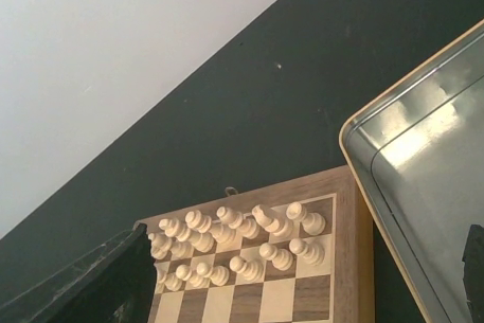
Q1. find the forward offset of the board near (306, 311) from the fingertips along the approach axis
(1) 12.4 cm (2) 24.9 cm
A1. (1)

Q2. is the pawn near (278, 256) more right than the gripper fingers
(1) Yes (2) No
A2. (2)

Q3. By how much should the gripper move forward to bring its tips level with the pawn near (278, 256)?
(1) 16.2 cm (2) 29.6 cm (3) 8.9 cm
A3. (1)

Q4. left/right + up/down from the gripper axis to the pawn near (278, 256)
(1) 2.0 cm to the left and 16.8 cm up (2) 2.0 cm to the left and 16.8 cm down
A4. (2)

